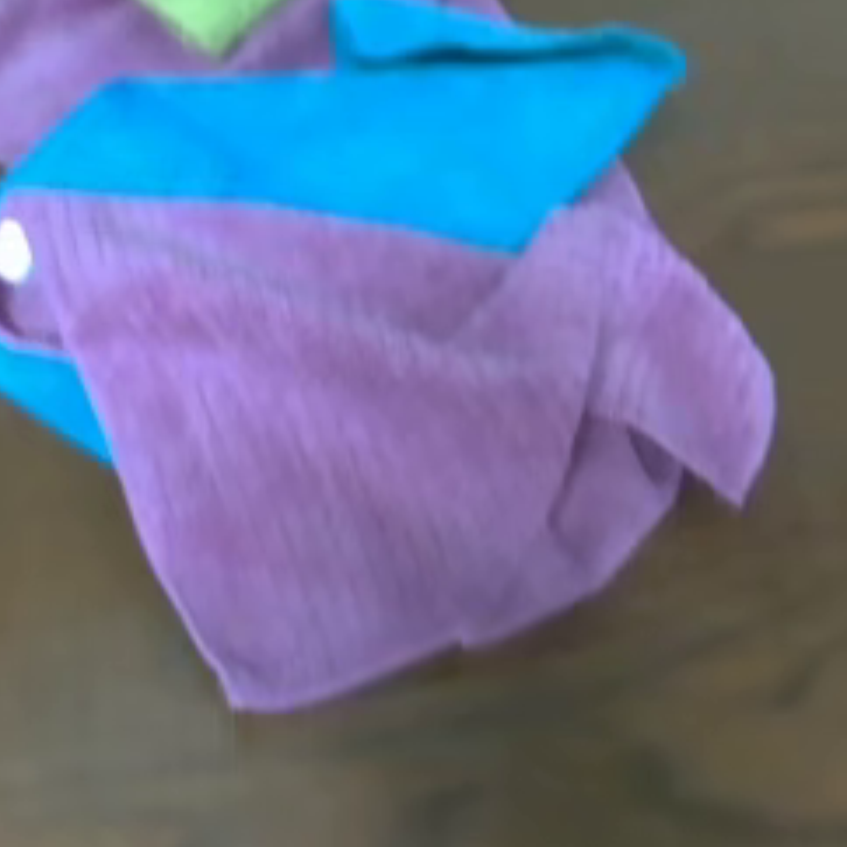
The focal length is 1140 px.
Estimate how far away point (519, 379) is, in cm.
34.6
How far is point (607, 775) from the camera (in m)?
0.33
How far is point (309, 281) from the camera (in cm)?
39.0
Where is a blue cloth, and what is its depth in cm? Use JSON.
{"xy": [470, 113], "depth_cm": 43.5}
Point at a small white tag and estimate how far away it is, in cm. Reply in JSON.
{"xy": [12, 246], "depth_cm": 41.0}
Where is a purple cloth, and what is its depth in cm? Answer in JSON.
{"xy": [414, 411], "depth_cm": 35.7}
